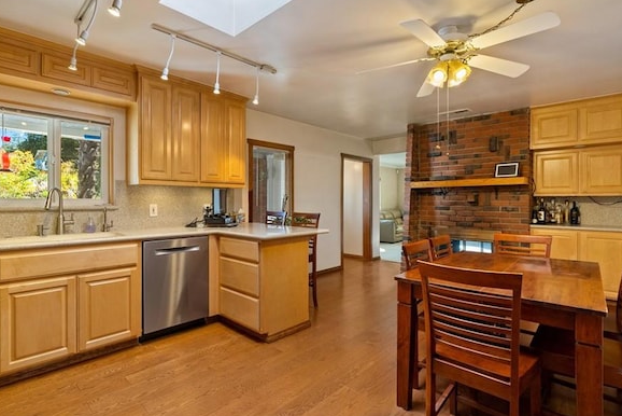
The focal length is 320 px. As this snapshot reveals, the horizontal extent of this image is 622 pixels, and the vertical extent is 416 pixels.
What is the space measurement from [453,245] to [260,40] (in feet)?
13.2

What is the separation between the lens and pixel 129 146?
3.07 meters

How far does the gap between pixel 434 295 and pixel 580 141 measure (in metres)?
3.70

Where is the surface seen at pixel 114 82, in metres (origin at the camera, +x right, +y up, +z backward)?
(-1.71, 1.09, -2.79)

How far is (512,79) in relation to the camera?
3251mm

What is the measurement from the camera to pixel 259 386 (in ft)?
6.93

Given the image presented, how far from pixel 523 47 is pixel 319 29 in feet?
5.31

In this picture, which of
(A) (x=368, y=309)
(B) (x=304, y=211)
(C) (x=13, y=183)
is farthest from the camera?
(B) (x=304, y=211)

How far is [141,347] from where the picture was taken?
2.64 meters

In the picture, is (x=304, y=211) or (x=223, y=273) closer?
(x=223, y=273)

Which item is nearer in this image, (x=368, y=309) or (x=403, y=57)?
(x=403, y=57)

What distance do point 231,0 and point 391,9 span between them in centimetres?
109

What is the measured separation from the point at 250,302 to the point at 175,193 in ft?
4.95

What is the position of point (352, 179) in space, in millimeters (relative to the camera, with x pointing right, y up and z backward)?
(843, 582, -6694)

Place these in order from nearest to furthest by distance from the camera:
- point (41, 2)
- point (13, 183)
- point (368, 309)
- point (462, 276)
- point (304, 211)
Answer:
point (462, 276)
point (41, 2)
point (13, 183)
point (368, 309)
point (304, 211)

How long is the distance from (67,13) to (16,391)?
2446 mm

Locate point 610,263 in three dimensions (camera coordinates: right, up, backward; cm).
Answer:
(331, -62, -367)

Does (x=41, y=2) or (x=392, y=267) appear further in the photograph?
(x=392, y=267)

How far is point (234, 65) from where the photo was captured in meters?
2.86

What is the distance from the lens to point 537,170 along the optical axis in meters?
4.24

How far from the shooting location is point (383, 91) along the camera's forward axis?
3.54m

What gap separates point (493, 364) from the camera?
1411mm

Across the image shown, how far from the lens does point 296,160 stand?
16.0 feet
